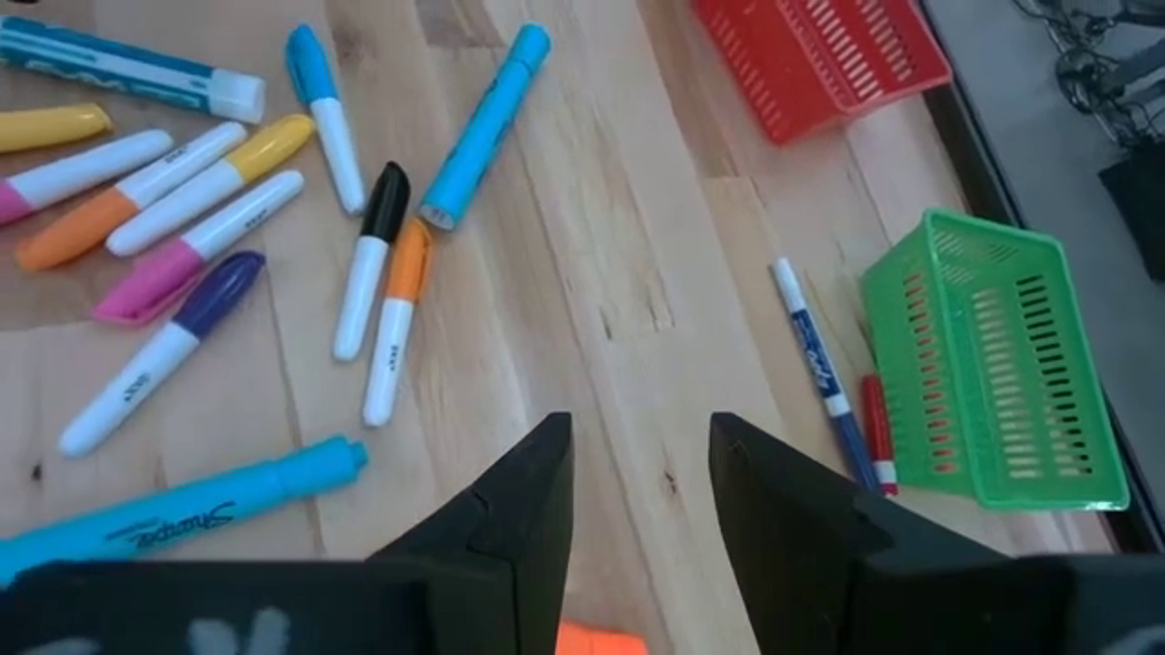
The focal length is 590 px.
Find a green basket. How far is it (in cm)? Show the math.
Location: (1002, 428)
Edges: (884, 387), (1088, 347)
Apparent size = √((1088 − 884)² + (387 − 347)²) = 208 px
Actual size ≈ 11.9 cm
Distance from the camera = focal length × actual size / apparent size = 590 × 11.9 / 208 = 33.8 cm
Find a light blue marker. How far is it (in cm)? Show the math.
Location: (131, 528)
Edges: (174, 490), (189, 537)
Apparent size = √((189 − 174)² + (537 − 490)²) = 49 px
Actual size ≈ 1.6 cm
Distance from the camera = focal length × actual size / apparent size = 590 × 1.6 / 49 = 19.3 cm
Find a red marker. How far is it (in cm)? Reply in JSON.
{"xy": [871, 382], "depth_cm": 32.7}
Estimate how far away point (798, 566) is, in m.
0.071
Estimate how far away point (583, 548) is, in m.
0.249
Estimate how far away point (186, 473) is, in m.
0.204
